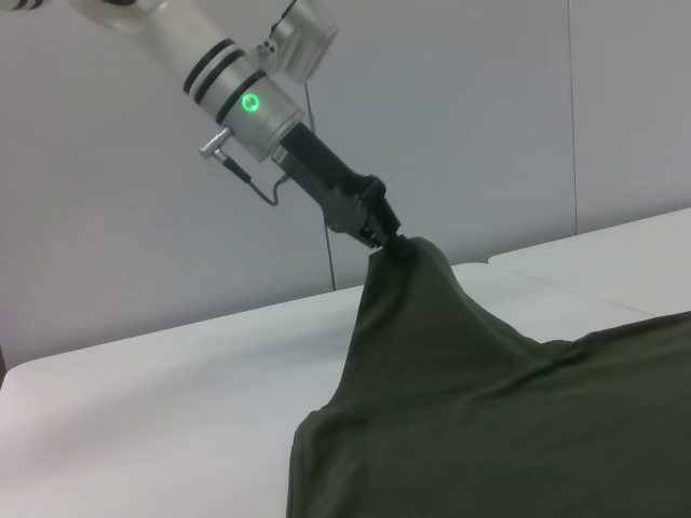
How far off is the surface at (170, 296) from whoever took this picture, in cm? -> 80.7 cm
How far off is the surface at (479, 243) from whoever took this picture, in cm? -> 94.5 cm
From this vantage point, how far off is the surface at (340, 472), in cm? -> 42.0 cm
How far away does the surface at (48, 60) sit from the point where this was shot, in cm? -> 70.1 cm
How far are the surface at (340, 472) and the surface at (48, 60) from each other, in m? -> 0.547 m
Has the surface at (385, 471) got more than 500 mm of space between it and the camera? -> no
